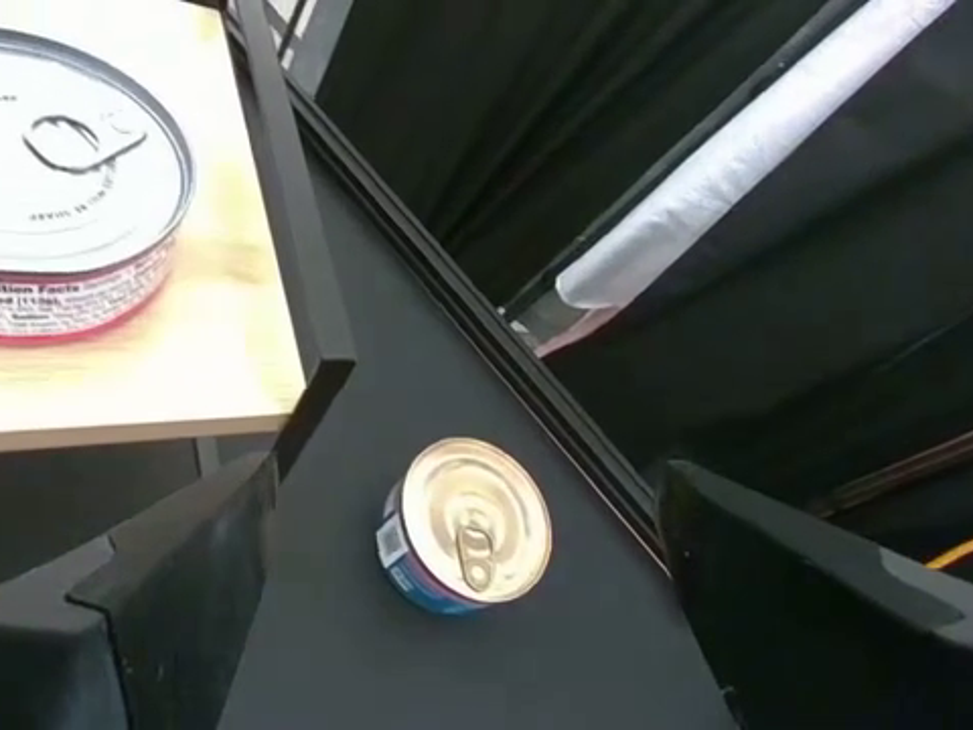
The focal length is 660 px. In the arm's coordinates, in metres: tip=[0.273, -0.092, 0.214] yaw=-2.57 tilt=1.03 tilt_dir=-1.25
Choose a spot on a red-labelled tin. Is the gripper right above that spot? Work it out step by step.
Red-labelled tin: pixel (1, 183)
Spot straight below the gripper: (239, 694)
Offset right in the image ≈ -0.101 m
Offset up in the image ≈ 0.081 m
Image right, in the arm's axes = (cos(yaw), sin(yaw)) = (cos(-2.57), sin(-2.57)) = (-0.841, -0.541)
Image up, in the arm's axes = (-sin(yaw), cos(yaw)) = (0.541, -0.841)
Move = offset right × image right + offset up × image up = -0.101 × (-0.841, -0.541) + 0.081 × (0.541, -0.841) = (0.129, -0.013) m
Target = tip + move = (0.273, -0.092) + (0.129, -0.013) = (0.402, -0.105) m
Distance to move = √(0.129² + (-0.013)²) = 0.130 m
Lined up (within 0.02 m)? 0.130 ≥ 0.02, so no
